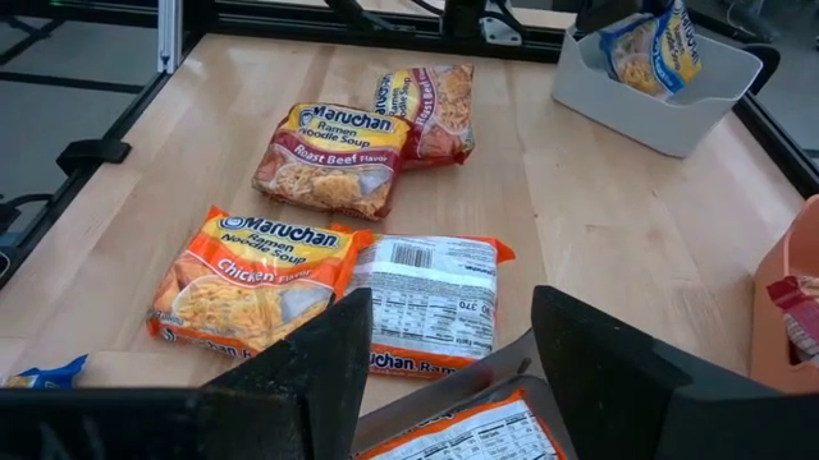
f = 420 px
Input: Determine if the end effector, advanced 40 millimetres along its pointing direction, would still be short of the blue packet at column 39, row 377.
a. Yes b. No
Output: a. Yes
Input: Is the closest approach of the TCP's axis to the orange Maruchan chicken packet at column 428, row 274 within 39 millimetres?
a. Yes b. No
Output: b. No
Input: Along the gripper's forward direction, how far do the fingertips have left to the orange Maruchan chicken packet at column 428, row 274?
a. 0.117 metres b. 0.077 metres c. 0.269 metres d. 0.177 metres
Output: d. 0.177 metres
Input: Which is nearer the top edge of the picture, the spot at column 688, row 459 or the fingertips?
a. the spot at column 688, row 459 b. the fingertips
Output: b. the fingertips
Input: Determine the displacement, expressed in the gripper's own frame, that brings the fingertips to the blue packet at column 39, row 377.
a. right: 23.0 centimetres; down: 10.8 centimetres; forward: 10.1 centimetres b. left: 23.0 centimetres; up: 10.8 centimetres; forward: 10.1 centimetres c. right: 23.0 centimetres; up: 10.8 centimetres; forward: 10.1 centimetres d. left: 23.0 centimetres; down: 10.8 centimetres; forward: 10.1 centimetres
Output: d. left: 23.0 centimetres; down: 10.8 centimetres; forward: 10.1 centimetres
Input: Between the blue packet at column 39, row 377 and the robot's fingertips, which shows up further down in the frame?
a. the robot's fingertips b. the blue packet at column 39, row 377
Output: b. the blue packet at column 39, row 377
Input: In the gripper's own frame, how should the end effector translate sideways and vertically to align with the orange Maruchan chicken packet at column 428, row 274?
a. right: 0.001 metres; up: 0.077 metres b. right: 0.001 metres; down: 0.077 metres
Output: b. right: 0.001 metres; down: 0.077 metres
